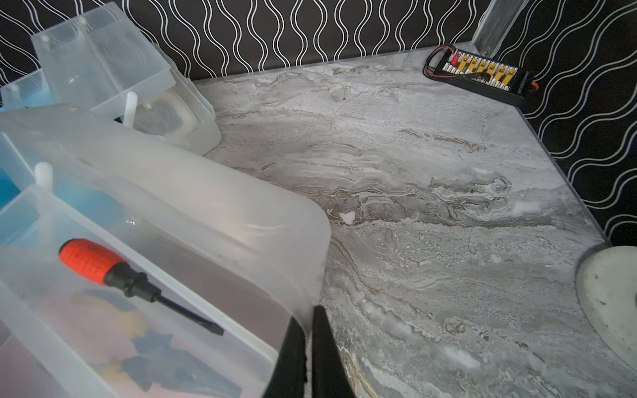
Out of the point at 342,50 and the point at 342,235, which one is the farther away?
The point at 342,50.
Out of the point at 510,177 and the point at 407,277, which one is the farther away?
The point at 510,177.
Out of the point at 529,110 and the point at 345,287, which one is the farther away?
The point at 529,110.
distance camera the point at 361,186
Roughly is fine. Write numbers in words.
Thirty-two centimetres.
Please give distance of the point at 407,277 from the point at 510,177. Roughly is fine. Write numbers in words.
Twenty centimetres.
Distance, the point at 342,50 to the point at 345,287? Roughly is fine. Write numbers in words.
Forty-two centimetres.
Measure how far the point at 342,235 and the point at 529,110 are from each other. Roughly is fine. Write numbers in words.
Thirty-five centimetres.
